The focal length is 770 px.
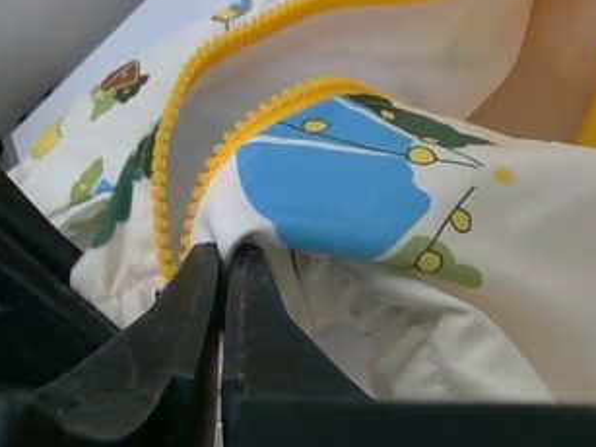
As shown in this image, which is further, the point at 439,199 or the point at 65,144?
the point at 65,144

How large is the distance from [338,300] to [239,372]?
0.258 feet

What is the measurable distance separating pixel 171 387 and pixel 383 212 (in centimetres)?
7.8

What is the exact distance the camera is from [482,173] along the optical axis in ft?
0.529

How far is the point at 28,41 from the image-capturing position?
60.1 centimetres

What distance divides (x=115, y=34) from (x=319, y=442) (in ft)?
1.868

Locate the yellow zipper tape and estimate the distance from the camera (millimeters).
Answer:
[162, 146], 182 millimeters

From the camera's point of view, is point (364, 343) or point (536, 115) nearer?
point (364, 343)

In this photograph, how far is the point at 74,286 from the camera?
0.177 m

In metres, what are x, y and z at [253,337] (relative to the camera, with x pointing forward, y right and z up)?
(0.097, -0.006, -0.014)

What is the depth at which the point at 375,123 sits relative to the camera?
0.540 feet

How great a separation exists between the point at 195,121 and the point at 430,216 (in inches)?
2.68

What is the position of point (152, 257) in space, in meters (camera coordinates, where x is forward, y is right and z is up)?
(0.176, -0.034, -0.008)

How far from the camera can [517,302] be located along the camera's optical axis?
0.538 feet

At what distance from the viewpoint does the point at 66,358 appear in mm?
174

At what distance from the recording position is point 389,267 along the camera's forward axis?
15.6cm

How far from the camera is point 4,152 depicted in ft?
1.950

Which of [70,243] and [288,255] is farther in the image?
[70,243]
